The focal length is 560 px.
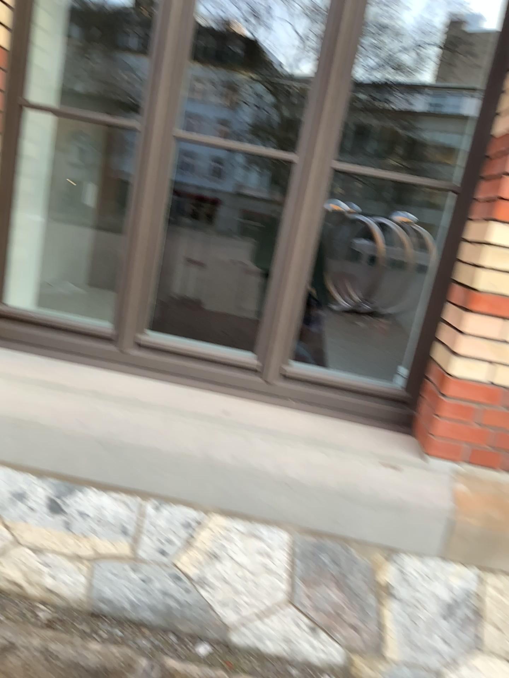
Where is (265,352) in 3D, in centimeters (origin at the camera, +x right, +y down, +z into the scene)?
(4, 8, 213)

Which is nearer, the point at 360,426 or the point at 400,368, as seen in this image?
the point at 360,426

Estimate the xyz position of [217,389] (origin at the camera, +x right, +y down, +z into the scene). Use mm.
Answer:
(-135, 216, 2104)

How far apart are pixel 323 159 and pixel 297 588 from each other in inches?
59.2

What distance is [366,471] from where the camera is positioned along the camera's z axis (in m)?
1.88

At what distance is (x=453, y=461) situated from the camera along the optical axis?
6.27 ft

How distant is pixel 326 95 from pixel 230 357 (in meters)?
1.00

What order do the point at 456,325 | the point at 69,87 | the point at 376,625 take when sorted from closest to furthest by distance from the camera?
1. the point at 456,325
2. the point at 376,625
3. the point at 69,87

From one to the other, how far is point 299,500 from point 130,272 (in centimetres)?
102

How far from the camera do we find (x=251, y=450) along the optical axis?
74.6 inches

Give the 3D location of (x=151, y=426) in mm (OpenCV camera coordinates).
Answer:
(-348, 322, 1907)

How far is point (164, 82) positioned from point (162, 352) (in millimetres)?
975

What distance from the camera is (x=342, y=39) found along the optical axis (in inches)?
74.1

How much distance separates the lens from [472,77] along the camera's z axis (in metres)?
1.94

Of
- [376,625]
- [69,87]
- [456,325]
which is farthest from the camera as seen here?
[69,87]

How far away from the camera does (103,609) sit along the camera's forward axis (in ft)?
6.62

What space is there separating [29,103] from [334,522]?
1857 mm

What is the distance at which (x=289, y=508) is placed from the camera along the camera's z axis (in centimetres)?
188

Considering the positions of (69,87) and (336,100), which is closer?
(336,100)

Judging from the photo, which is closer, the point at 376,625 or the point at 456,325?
the point at 456,325

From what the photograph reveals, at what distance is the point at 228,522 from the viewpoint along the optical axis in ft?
6.29

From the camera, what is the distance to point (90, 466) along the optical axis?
191 centimetres

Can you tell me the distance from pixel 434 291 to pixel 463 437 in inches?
20.6
